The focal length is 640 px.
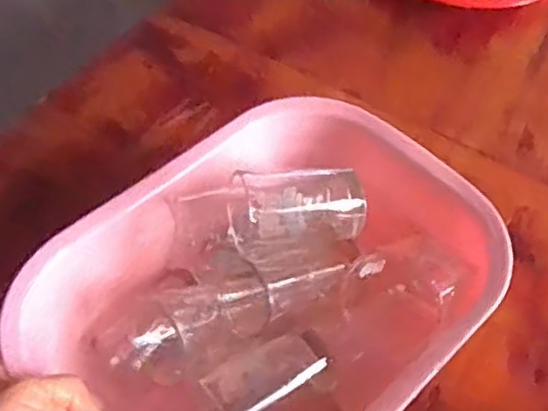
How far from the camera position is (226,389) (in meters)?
0.417

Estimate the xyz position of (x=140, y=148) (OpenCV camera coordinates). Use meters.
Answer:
(-0.126, -0.055, 0.650)

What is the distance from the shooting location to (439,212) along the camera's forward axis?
515mm

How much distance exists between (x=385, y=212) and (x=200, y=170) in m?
0.154

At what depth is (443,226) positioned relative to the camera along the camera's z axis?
515 millimetres

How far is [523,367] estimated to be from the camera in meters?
0.485

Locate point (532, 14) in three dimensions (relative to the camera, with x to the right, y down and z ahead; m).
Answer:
(0.308, -0.227, 0.738)

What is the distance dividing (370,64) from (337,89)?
0.182 feet

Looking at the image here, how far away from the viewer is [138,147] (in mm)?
649

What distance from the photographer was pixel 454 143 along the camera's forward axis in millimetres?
633

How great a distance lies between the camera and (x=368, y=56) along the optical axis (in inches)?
28.16

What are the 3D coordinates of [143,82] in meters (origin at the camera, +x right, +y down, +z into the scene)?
(-0.132, -0.127, 0.699)

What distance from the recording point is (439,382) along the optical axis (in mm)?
477

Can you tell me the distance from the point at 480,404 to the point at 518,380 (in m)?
0.039

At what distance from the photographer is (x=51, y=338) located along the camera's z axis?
17.62 inches
